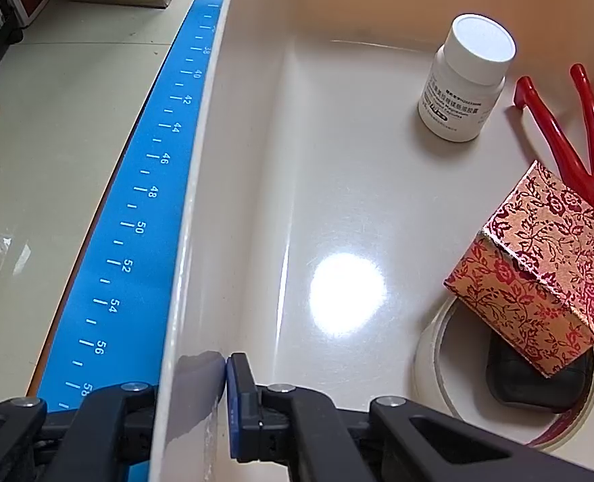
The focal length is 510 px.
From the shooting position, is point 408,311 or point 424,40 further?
point 424,40

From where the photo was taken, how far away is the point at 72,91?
2.618 ft

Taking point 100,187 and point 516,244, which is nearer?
point 516,244

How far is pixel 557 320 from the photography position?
0.542ft

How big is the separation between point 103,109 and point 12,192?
0.209 m

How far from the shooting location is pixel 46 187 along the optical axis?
2.334 ft

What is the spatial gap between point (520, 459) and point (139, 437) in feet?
0.221

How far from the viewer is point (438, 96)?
0.767ft

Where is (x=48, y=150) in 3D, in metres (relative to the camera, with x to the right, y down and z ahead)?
(-0.403, -0.153, 0.742)

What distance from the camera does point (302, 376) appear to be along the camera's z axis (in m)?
0.195

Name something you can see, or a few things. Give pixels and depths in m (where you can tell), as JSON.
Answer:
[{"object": "bin", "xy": [264, 182]}, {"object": "white bottle", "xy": [465, 77], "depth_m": 0.216}, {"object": "box", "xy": [541, 260], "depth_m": 0.165}]

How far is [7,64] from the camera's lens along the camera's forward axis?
0.821 m

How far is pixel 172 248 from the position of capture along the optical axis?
0.213 meters

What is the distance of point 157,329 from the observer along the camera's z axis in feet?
0.648

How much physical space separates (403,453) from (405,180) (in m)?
0.177

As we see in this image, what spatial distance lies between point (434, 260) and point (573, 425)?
0.319 ft

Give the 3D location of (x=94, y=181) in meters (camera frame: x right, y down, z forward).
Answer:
(-0.309, -0.094, 0.724)

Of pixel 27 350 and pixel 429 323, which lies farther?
pixel 27 350
